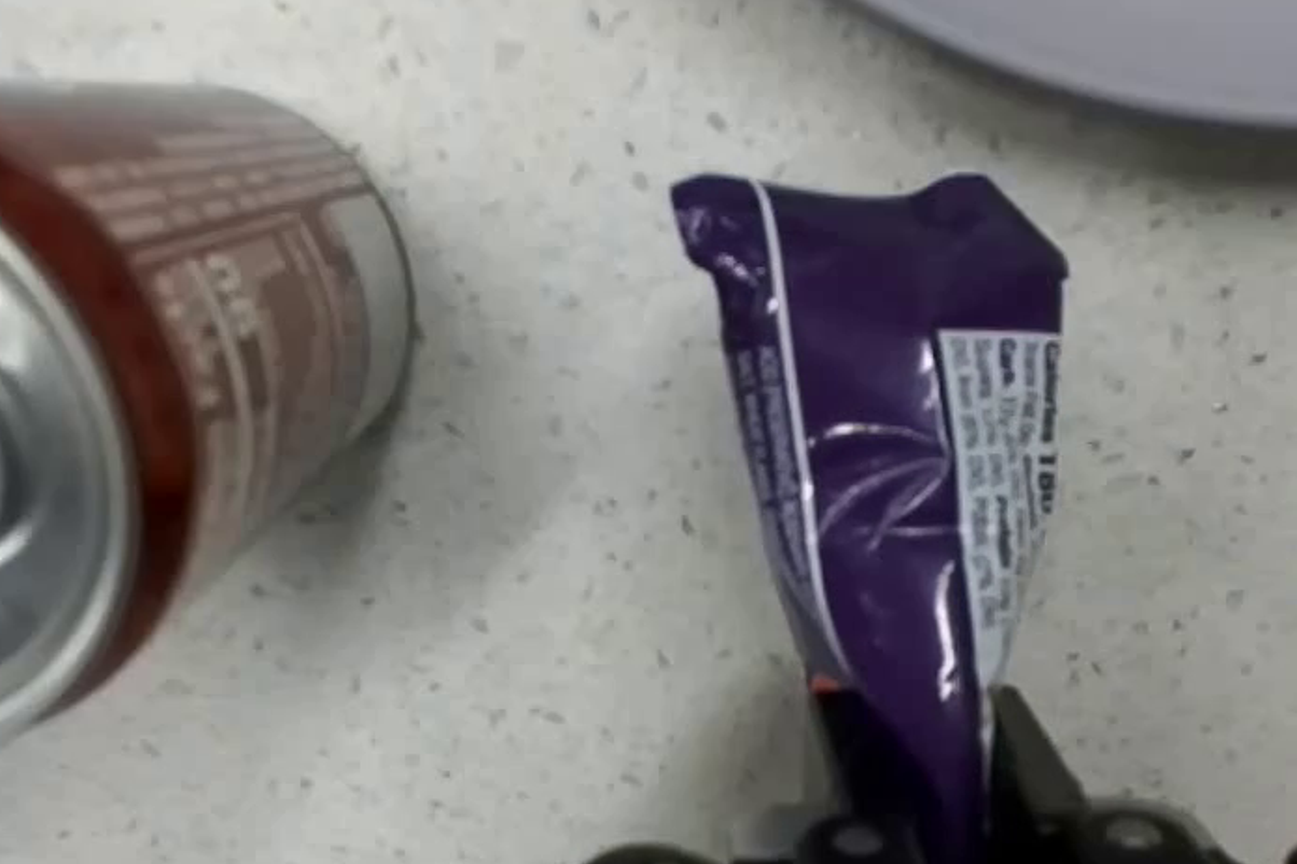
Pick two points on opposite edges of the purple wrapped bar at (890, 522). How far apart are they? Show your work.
True size ~ 3.2 cm
Edge pixels: (773, 555), (1055, 476)
Size in the image = sqrt((1055 - 773)**2 + (555 - 476)**2) = 293 px
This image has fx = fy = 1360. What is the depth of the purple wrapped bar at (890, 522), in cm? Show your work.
Depth = focal length * true size / size in the image = 1360 * 3.2 / 293 = 14.9 cm
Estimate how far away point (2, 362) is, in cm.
10.3
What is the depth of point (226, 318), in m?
0.124
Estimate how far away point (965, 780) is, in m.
0.144
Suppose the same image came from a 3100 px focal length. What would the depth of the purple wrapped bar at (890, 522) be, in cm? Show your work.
Depth = focal length * true size / size in the image = 3100 * 3.2 / 293 = 33.9 cm
